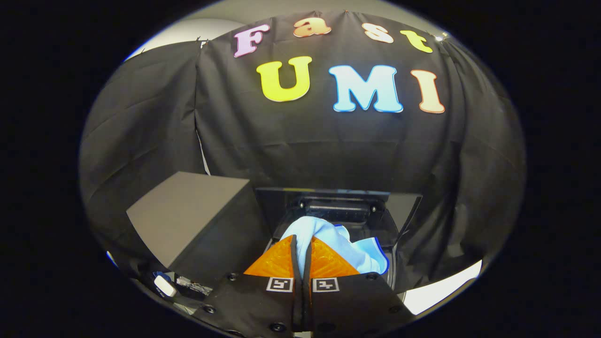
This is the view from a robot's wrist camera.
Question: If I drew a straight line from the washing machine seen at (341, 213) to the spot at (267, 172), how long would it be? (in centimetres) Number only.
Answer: 73.8

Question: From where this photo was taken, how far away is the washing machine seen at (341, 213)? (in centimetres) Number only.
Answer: 30.0

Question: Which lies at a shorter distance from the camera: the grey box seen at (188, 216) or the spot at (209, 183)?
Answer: grey box seen at (188, 216)

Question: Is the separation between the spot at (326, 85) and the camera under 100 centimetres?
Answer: yep

